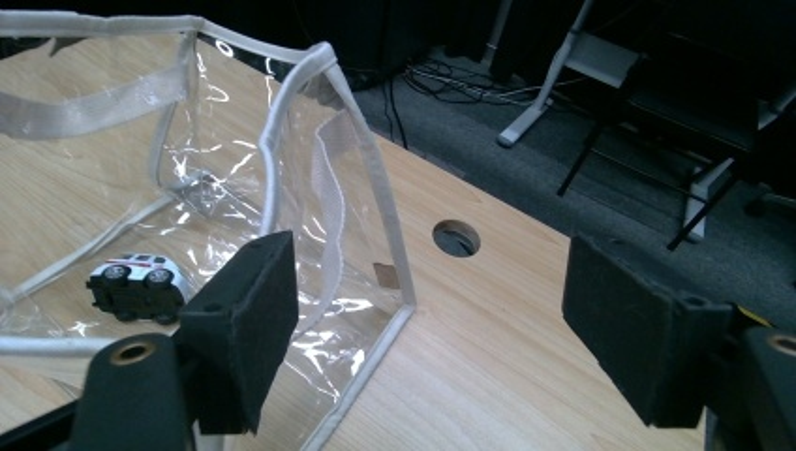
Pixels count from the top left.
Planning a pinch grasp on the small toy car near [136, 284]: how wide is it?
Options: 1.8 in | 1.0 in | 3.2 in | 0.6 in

1.8 in

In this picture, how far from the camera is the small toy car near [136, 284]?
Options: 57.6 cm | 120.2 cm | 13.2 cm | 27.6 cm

27.6 cm

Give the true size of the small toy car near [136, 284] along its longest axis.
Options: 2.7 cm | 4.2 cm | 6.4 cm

6.4 cm

